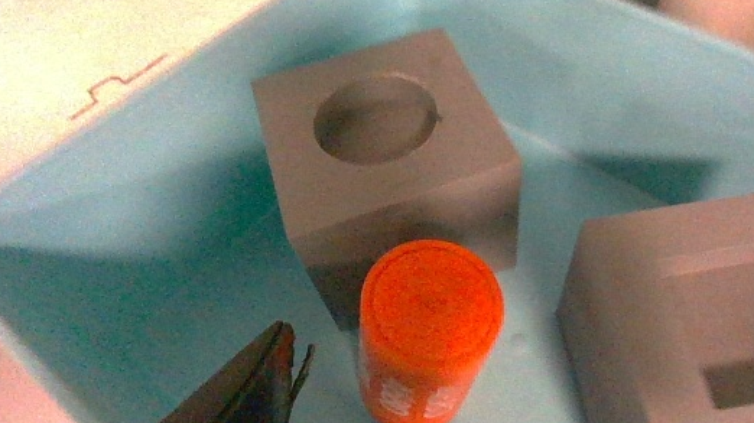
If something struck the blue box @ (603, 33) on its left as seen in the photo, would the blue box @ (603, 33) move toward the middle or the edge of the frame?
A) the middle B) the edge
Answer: B) the edge
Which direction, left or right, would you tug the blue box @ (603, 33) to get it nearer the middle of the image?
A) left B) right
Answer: A) left
